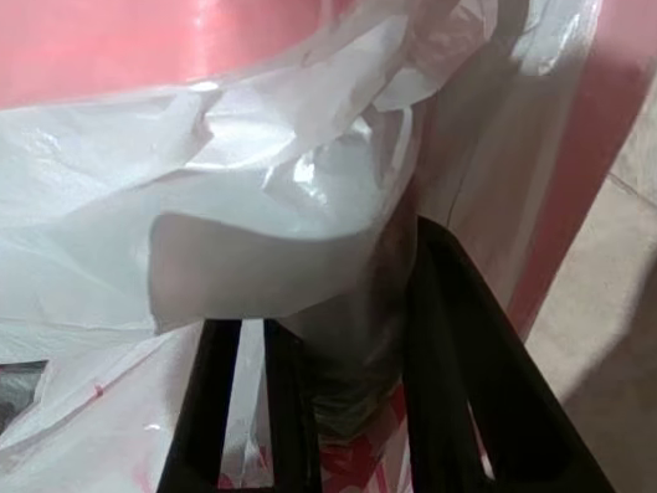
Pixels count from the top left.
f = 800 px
In the real scene, the point at (593, 277) and the point at (643, 325) are separated by four centimetres, point to point.
From the viewpoint of this photo, the point at (640, 195) is thirty-nine centimetres away.
The point at (640, 195) and the point at (617, 221) are two centimetres apart.
The picture puts the point at (593, 277) at a depth of forty-two centimetres.
In this photo, of the point at (647, 456) and the point at (617, 221), the one closer to the camera is the point at (617, 221).
